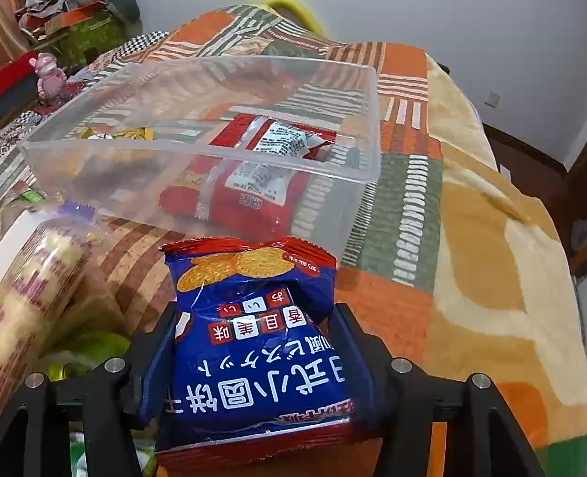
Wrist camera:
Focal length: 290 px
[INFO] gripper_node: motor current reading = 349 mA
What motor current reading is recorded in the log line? 349 mA
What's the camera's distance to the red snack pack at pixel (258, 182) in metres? 0.132
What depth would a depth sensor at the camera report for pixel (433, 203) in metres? 0.196
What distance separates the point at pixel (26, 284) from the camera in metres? 0.064
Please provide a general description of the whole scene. A black gripper is positioned around a blue and red snack package bearing white East Asian characters. Behind the package is a clear plastic bin with a red and white package in it, and other packaged items lie to the left. The items rest on a patterned cloth in orange, green and cream tones, with a pale wall in the background.
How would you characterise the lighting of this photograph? The scene is well lit, and the main objects are clearly visible.
